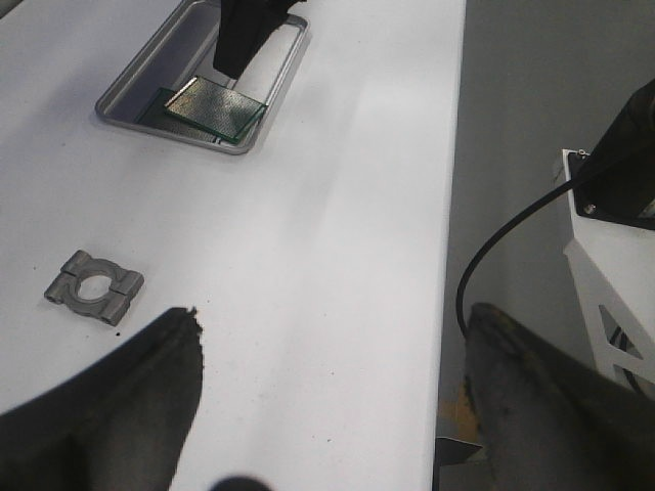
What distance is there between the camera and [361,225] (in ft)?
1.359

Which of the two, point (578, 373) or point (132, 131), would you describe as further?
point (132, 131)

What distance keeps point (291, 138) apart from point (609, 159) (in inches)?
10.77

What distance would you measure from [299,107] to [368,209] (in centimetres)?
14.0

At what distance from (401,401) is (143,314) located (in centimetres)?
18.3

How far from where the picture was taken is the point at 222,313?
1.153 ft

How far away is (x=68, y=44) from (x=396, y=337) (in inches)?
17.24

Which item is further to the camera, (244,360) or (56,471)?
(244,360)

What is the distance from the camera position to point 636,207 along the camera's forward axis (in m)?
0.425

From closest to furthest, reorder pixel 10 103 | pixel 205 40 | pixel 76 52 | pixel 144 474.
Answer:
pixel 144 474 < pixel 10 103 < pixel 76 52 < pixel 205 40

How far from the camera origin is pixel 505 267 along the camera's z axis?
1274 millimetres

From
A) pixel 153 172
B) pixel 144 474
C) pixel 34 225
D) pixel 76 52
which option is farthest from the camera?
pixel 76 52

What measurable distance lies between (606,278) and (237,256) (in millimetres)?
303

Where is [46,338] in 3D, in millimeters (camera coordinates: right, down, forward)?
(-182, 74, 326)

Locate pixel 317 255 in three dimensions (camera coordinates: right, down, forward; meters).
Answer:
(-0.008, 0.025, 0.391)

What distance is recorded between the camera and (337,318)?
359 millimetres

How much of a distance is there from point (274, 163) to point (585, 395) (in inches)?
15.34

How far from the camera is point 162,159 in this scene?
0.434 metres

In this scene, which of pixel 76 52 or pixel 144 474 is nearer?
pixel 144 474

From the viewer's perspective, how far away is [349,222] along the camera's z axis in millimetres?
415

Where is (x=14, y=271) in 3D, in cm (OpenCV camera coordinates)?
(-21.8, 3.4, 35.2)

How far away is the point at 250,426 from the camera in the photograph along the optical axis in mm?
308

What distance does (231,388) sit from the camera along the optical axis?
0.321 m
